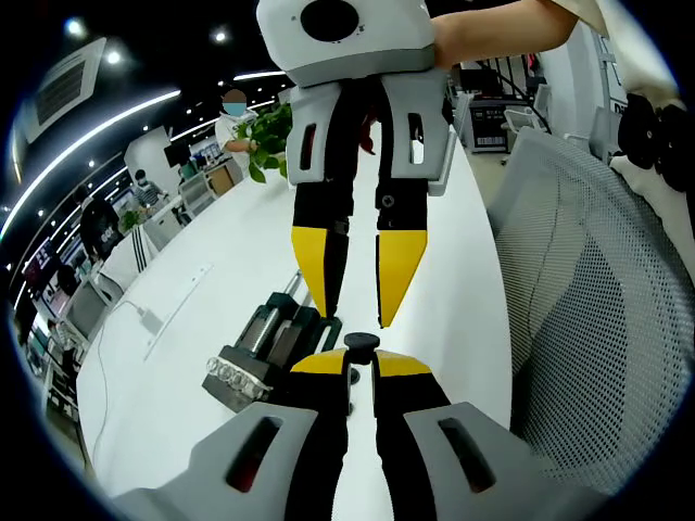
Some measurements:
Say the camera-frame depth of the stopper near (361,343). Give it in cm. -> The camera sees the stopper near (361,343) at a depth of 11.2 centimeters.
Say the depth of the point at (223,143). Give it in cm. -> The camera sees the point at (223,143) at a depth of 113.0 centimeters.
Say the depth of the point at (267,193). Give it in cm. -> The camera sees the point at (267,193) at a depth of 78.4 centimeters.
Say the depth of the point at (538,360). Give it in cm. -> The camera sees the point at (538,360) at a depth of 15.1 centimeters.
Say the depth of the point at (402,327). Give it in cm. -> The camera sees the point at (402,327) at a depth of 23.2 centimeters.
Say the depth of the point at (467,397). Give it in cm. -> The camera sees the point at (467,397) at a depth of 15.2 centimeters.
